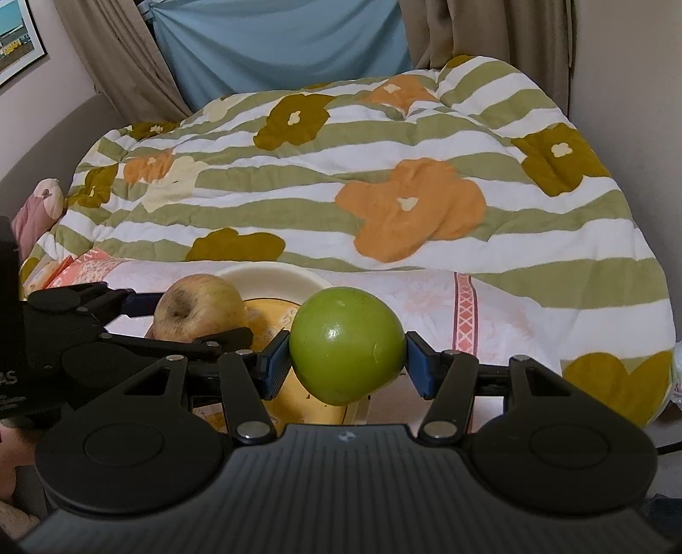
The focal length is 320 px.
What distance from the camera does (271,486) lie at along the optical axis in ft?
0.14

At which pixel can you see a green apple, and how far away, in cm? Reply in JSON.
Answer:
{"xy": [347, 343], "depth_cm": 11.5}

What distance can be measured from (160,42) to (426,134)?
4.756 ft

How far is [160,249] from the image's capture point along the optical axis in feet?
2.29

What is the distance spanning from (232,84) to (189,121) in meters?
0.29

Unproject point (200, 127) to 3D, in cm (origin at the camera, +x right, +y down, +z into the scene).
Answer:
(-57.4, -54.3, 108.8)

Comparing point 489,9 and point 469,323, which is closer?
point 469,323

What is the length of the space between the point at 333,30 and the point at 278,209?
0.96m

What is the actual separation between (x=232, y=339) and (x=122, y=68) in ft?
5.51

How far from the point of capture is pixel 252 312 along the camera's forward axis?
25.8 centimetres

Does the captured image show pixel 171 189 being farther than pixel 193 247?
Yes

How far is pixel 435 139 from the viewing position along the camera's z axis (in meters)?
0.63

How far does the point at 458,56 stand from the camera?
0.82m

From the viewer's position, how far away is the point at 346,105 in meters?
0.75

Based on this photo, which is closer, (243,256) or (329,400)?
(329,400)

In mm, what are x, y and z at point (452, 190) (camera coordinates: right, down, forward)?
(193, -132, 543)

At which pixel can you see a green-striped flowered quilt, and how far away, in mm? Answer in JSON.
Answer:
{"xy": [383, 178], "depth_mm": 629}

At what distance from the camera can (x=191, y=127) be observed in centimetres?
112.8

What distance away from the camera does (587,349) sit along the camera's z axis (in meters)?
0.32
